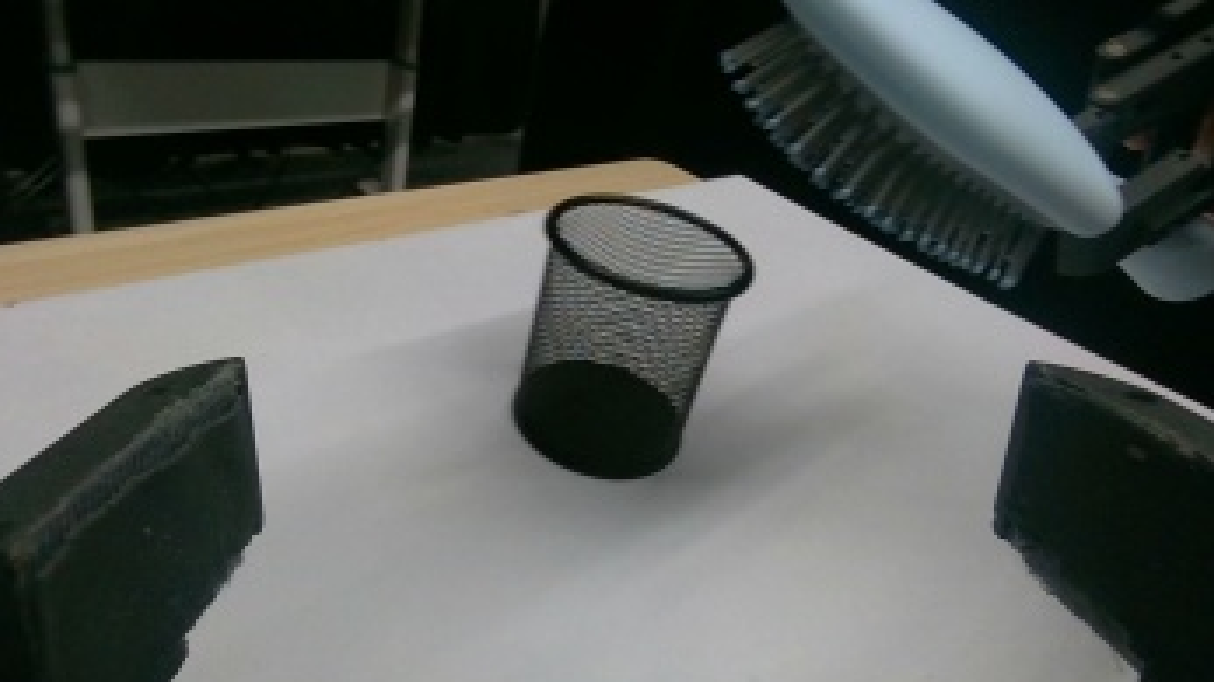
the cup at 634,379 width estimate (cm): 7.6
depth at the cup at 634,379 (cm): 31.5
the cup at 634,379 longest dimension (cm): 12.9
